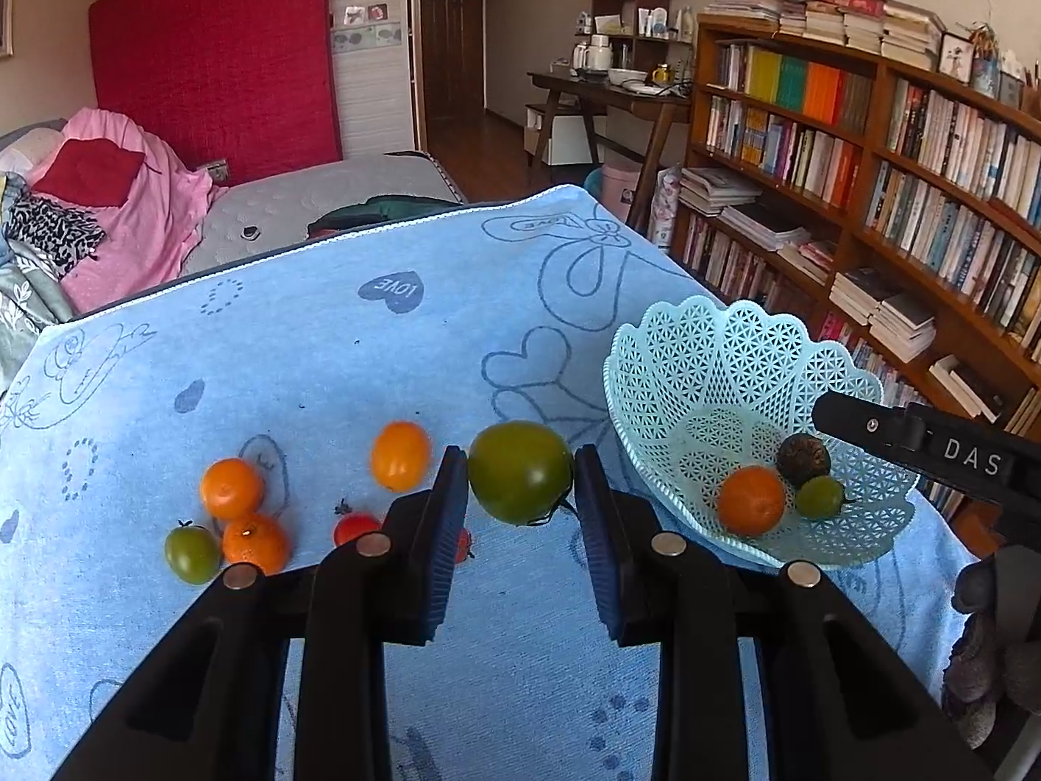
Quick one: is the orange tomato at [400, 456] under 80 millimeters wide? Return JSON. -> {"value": true}
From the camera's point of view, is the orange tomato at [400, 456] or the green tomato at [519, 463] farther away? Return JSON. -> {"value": "orange tomato"}
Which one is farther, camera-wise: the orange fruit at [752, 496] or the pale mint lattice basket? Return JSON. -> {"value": "pale mint lattice basket"}
